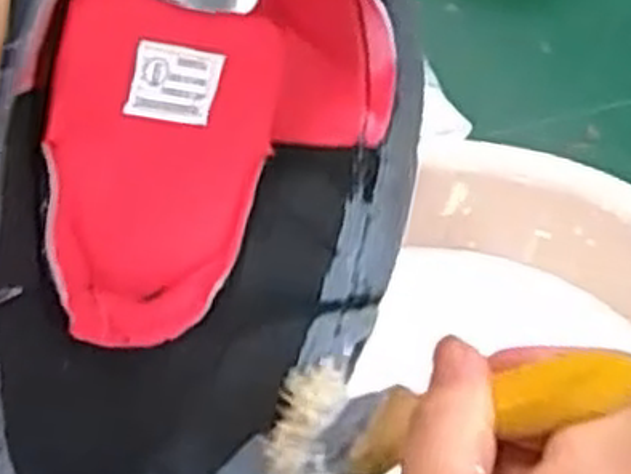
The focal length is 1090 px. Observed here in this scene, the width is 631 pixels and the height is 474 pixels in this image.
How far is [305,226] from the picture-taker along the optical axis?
0.412 meters

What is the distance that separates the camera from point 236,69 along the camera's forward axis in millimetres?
369

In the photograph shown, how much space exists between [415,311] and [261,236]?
0.160 meters

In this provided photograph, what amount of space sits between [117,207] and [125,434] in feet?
0.265

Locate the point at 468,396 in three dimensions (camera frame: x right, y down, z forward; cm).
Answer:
(4.1, 4.3, 30.2)

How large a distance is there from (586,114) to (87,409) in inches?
18.31

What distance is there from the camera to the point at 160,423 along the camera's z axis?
38.6 centimetres

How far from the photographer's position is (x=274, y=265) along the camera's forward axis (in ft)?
1.348

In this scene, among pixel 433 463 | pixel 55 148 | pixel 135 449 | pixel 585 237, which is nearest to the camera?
pixel 433 463

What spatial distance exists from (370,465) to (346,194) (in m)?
0.109

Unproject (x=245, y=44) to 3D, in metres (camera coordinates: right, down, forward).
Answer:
(-0.024, -0.066, 0.369)

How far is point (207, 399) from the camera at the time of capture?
39.7 cm

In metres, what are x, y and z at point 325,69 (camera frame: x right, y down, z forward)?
(0.004, -0.061, 0.398)

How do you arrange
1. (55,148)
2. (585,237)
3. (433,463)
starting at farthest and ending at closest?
1. (585,237)
2. (55,148)
3. (433,463)

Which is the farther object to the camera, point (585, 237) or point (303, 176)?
point (585, 237)

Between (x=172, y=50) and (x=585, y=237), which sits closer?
(x=172, y=50)

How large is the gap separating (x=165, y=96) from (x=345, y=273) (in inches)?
3.92

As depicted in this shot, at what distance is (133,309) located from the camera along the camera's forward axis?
368 millimetres

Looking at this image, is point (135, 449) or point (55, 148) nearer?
point (55, 148)

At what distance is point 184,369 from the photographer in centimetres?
39.5

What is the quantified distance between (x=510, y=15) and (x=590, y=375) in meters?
0.519

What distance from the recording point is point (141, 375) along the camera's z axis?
38.5cm

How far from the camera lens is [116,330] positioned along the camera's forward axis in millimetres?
362
